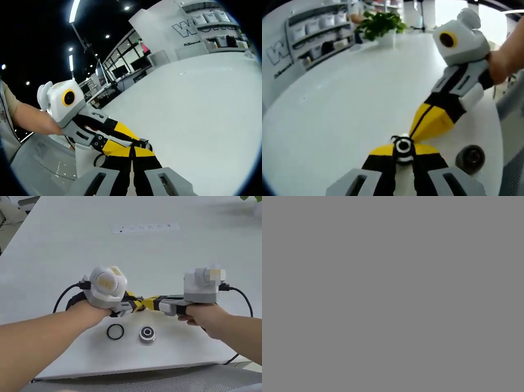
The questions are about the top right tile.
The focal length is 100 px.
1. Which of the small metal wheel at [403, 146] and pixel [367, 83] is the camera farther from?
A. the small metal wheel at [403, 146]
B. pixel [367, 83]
B. pixel [367, 83]
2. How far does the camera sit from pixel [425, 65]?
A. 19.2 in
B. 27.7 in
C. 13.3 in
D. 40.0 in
C. 13.3 in
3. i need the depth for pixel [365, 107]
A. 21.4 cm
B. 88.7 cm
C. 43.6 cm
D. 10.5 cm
A. 21.4 cm
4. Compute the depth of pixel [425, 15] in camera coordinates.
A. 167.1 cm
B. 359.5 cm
B. 359.5 cm
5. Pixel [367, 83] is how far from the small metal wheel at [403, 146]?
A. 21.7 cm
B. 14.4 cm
A. 21.7 cm
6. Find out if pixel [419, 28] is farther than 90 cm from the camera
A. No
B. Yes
B. Yes
